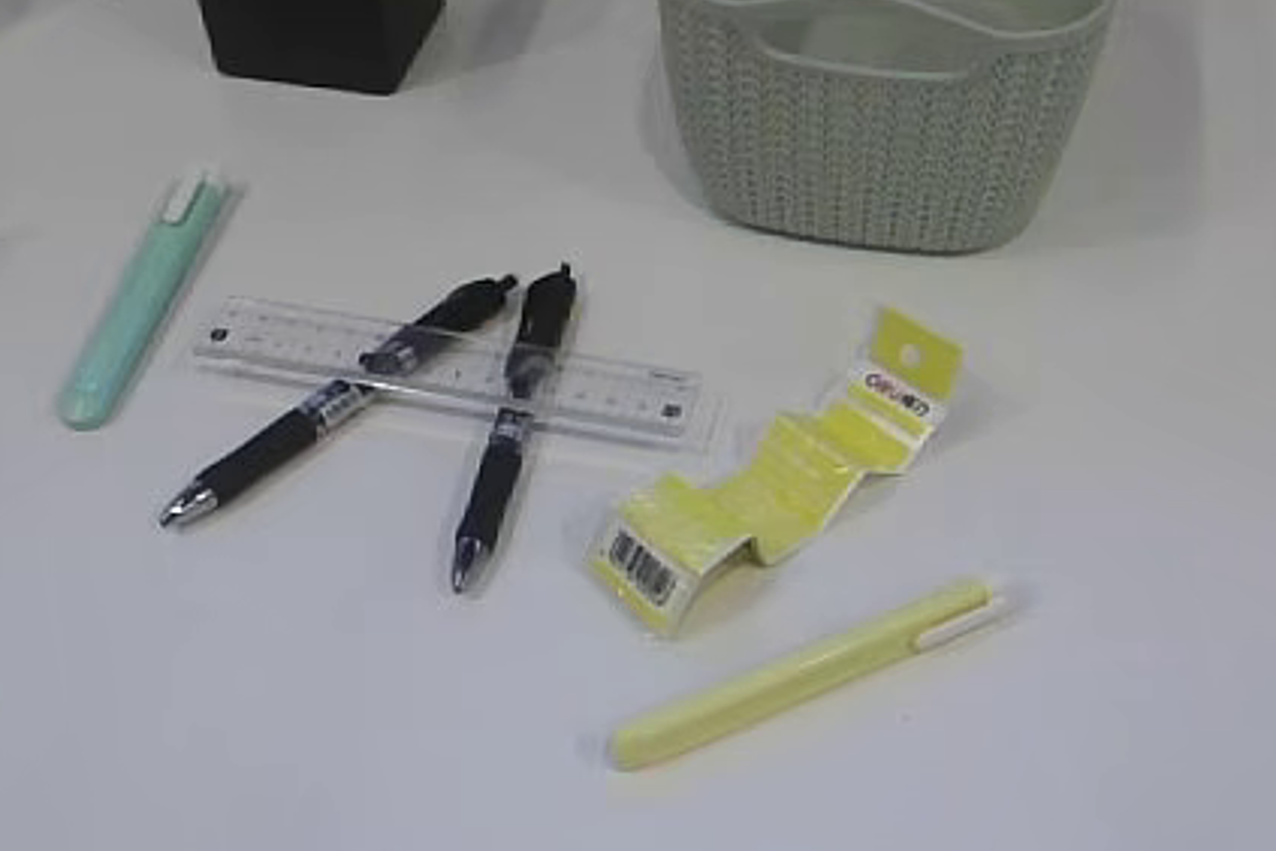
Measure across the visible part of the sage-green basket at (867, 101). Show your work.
Real size ≈ 13.5 cm
Edges: (677, 105), (1081, 105)
Size in pixels = 1081 − 677 = 404 px
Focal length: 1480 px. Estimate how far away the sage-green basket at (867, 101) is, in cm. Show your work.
Depth = focal length × real size / size in pixels = 1480 × 13.5 / 404 = 49.5 cm
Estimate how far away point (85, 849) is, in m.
0.38
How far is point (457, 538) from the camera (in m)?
0.43
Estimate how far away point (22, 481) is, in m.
0.45
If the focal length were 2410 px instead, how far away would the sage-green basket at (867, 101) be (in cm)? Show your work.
Depth = focal length × real size / size in pixels = 2410 × 13.5 / 404 = 80.5 cm
